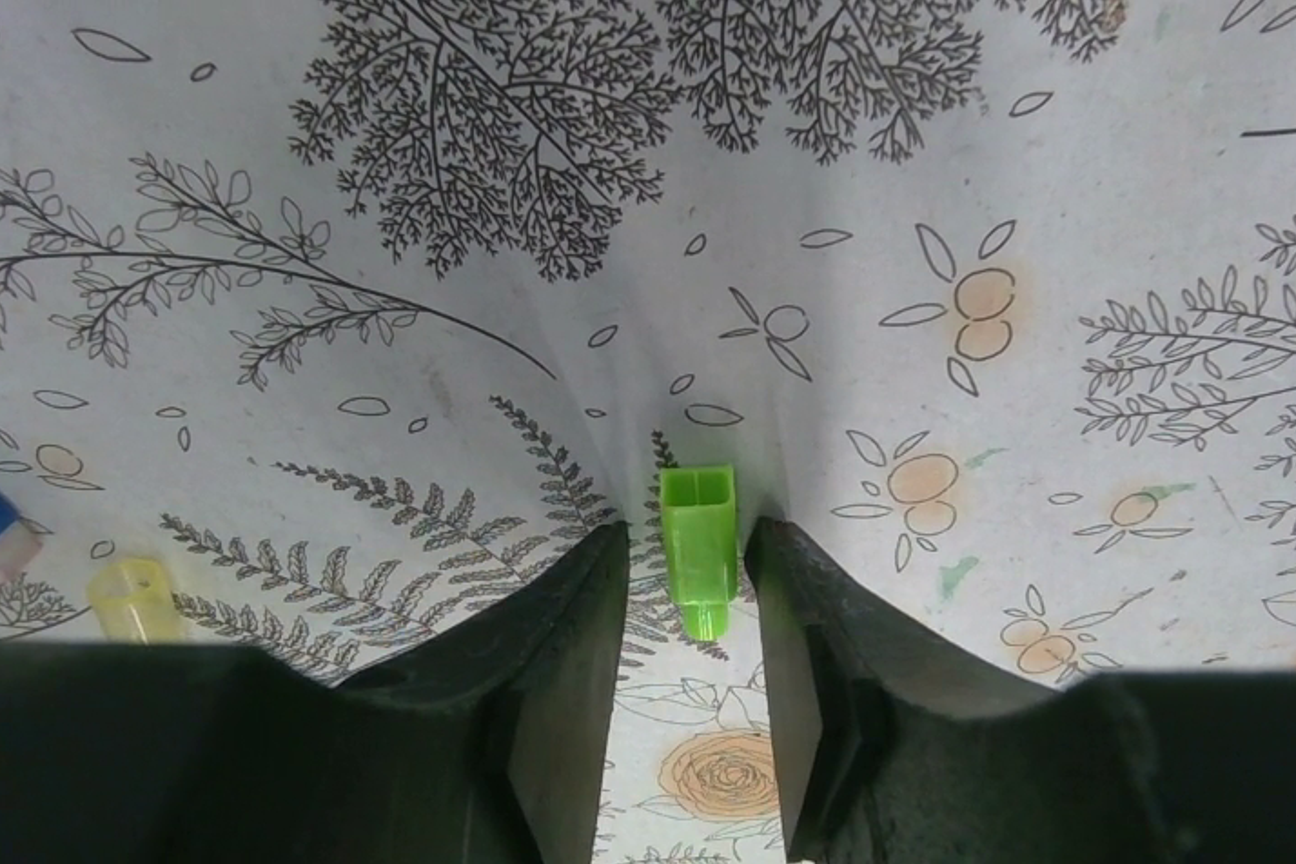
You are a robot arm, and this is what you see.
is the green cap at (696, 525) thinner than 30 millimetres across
yes
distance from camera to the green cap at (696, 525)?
Maybe 13.5 centimetres.
